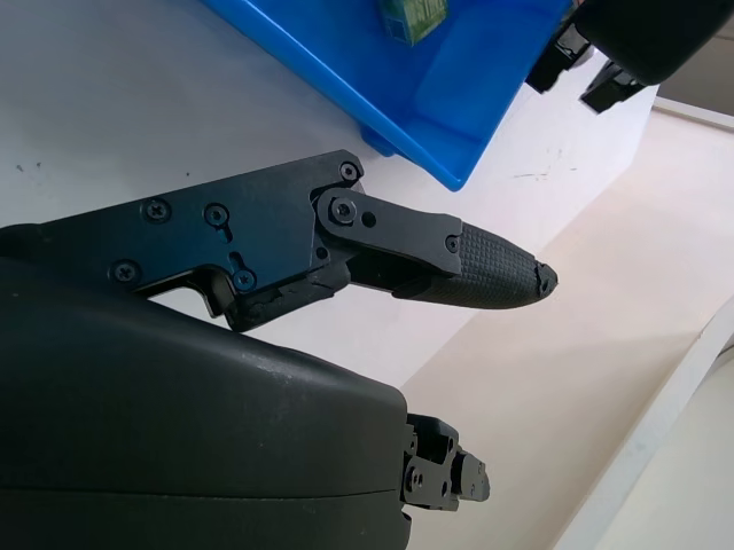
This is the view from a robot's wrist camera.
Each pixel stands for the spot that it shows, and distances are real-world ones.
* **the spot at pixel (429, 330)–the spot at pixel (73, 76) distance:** 48cm
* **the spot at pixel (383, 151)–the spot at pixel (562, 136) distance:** 32cm
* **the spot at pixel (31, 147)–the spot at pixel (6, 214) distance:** 3cm
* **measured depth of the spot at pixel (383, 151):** 34cm
